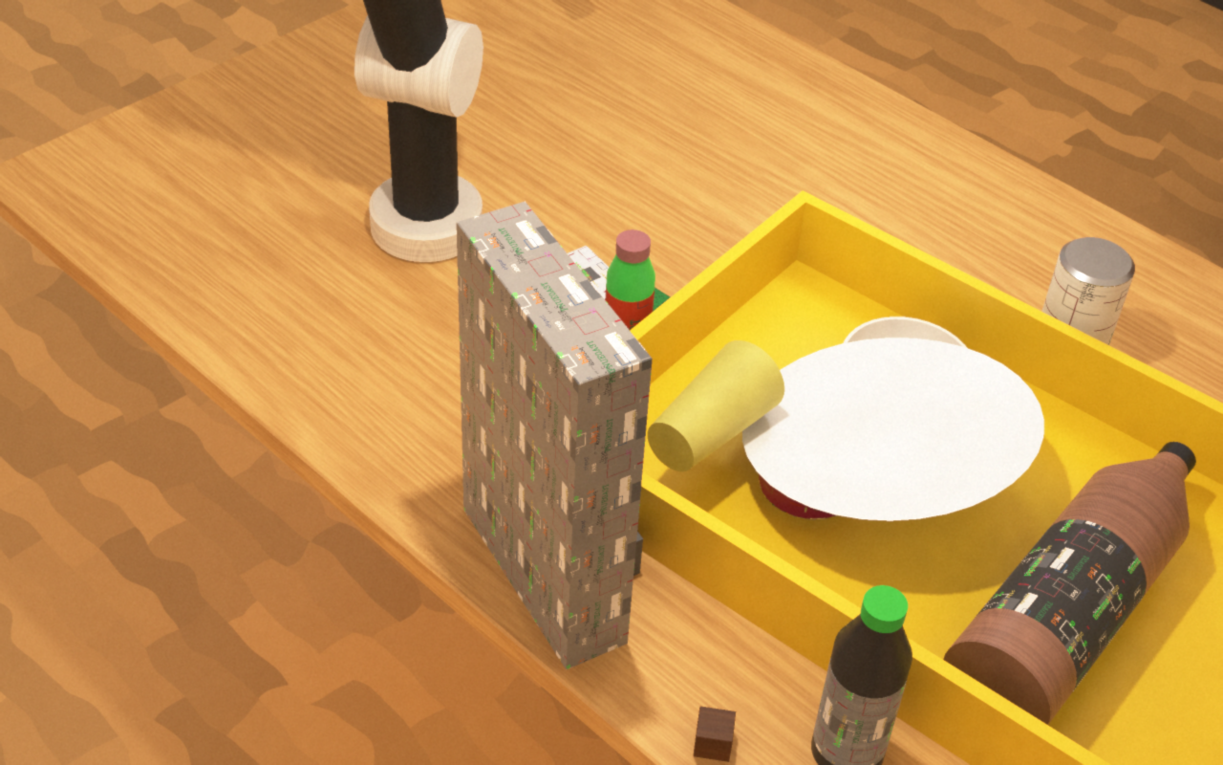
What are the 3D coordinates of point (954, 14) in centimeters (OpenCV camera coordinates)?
(65.3, -70.0, 314.3)

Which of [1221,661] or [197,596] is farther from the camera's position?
[197,596]

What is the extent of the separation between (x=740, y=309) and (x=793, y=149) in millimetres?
270

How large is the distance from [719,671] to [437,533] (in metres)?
0.261

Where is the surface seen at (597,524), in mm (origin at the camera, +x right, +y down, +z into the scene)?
(-10, 99, 1156)

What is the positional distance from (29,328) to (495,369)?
145.1 centimetres

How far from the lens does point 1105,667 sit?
4.203ft

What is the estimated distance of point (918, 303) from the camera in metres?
1.542

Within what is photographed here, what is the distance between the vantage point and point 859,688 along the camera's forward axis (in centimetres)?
112.4

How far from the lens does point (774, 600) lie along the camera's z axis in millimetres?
1264

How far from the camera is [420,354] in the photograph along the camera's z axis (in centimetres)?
150.1

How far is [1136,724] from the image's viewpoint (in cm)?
124.5

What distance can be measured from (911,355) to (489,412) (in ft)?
1.380

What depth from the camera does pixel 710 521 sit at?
1275mm

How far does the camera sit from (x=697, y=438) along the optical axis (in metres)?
1.314

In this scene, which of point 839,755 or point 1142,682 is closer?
point 839,755

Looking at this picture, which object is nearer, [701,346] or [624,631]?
[624,631]
